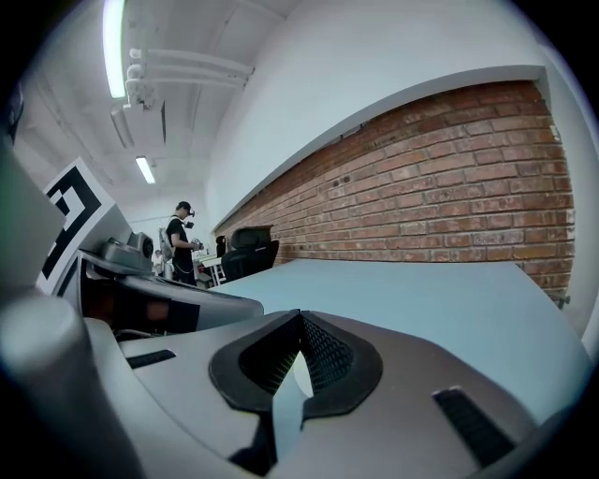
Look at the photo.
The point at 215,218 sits 264.4 cm from the camera.
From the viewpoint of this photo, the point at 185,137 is 181.8 cm away.
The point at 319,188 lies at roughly 81.3 cm from the camera.
